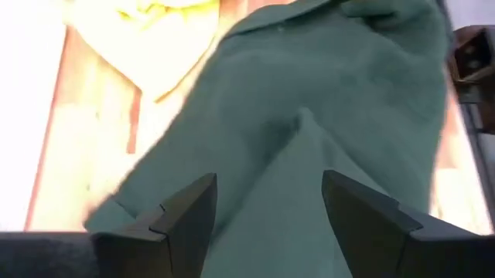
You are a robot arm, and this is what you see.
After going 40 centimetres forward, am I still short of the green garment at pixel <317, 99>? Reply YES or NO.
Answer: NO
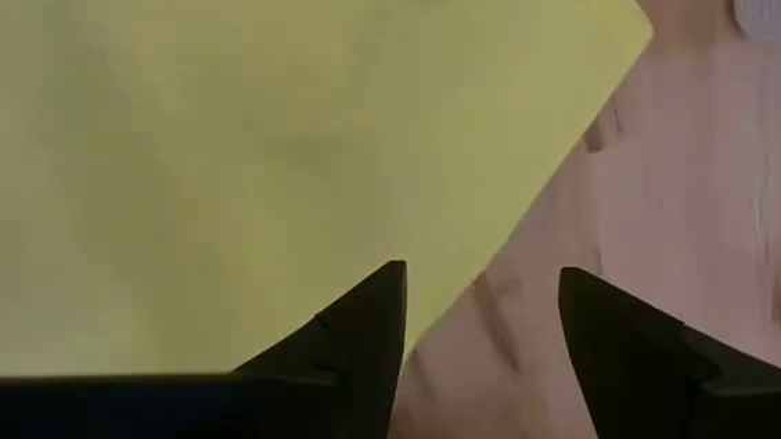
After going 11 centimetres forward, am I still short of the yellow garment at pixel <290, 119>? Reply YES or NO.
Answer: NO
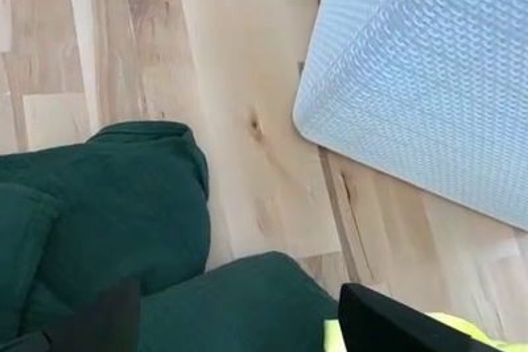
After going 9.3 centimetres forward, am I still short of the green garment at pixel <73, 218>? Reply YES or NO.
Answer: YES
